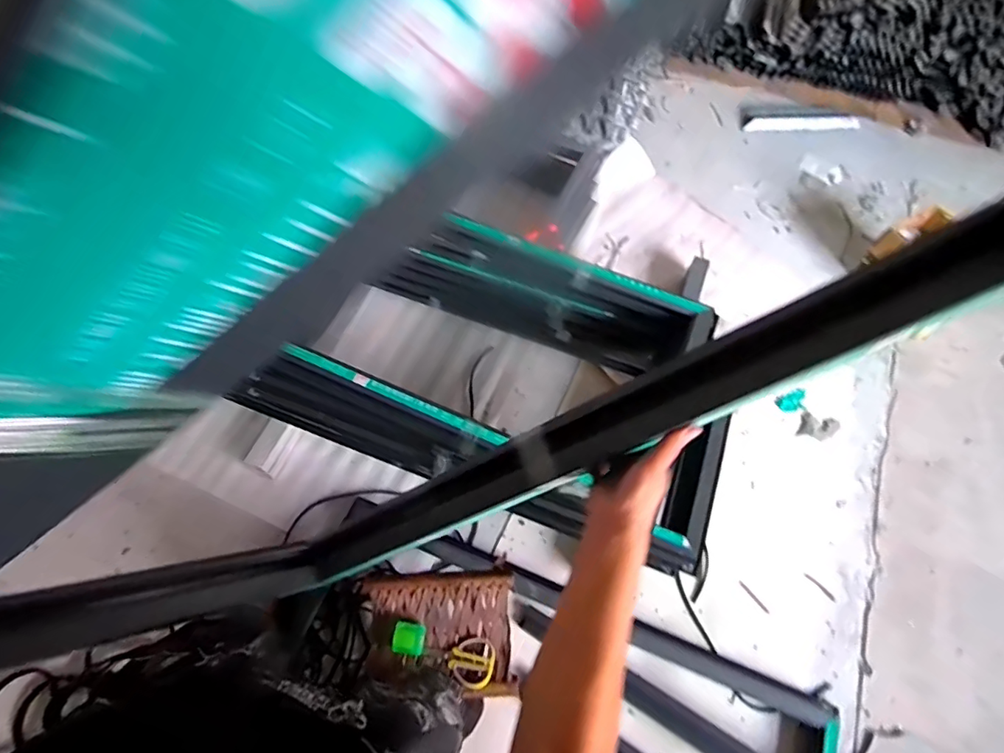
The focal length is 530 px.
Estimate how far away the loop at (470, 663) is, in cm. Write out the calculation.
Edges: (474, 637), (474, 692)
Physical size ≈ 11.2 cm
Size in the image = 692 - 637 = 55 px
Distance = focal length * physical size / size in the image = 530 * 11.2 / 55 = 107.9 cm
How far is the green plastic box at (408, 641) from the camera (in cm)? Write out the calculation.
Edges: (408, 620), (408, 657)
Physical size ≈ 7.5 cm
Size in the image = 657 - 620 = 37 px
Distance = focal length * physical size / size in the image = 530 * 7.5 / 37 = 107.4 cm
